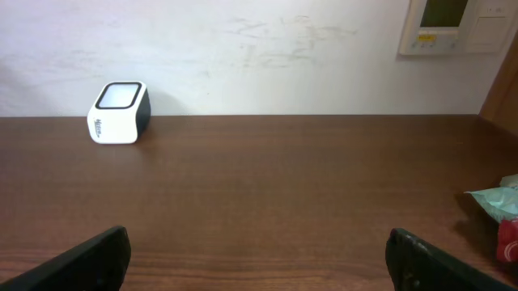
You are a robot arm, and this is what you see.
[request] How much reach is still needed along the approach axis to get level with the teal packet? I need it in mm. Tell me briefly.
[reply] Something like 191 millimetres.
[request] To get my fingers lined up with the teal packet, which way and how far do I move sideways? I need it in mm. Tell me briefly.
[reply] 292 millimetres right or so.
